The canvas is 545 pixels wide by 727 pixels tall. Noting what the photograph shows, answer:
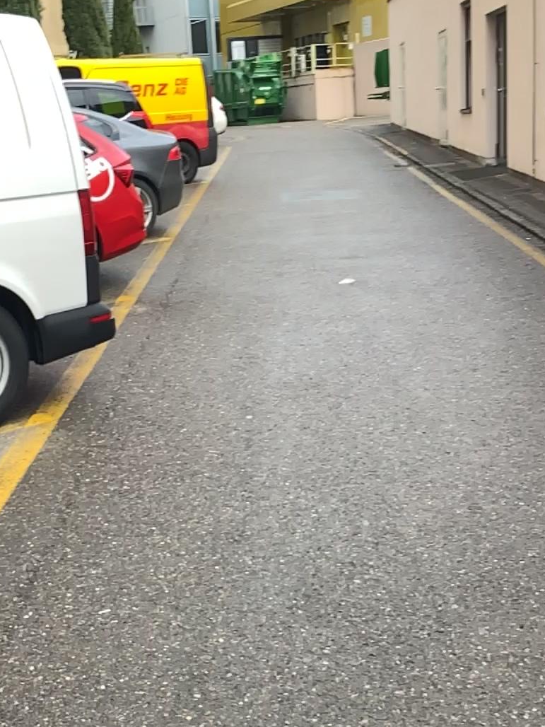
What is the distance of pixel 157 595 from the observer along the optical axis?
11.4ft

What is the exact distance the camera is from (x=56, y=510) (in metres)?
4.19

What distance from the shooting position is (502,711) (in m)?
2.78

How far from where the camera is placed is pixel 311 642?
10.4 ft

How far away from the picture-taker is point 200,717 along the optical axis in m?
2.78

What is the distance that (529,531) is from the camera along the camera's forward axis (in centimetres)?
389

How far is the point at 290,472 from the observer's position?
453 centimetres

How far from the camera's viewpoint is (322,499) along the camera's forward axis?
4234mm
